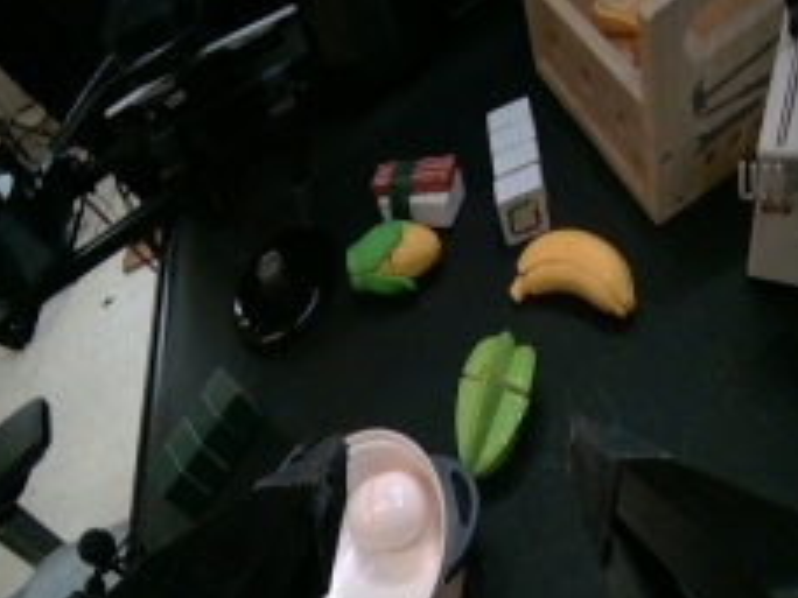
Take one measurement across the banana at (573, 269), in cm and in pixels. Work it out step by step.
True span ~ 7.5 cm
Edges: (519, 262), (630, 277)
Span in pixels = sqrt((630 - 519)**2 + (277 - 262)**2) = 112 px
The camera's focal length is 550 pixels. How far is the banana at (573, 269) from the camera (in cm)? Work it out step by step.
Depth = focal length * true span / span in pixels = 550 * 7.5 / 112 = 36.8 cm
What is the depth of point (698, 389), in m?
0.322
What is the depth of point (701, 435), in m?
0.310
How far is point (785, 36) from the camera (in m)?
0.255
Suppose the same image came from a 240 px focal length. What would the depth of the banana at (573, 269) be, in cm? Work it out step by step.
Depth = focal length * true span / span in pixels = 240 * 7.5 / 112 = 16.1 cm
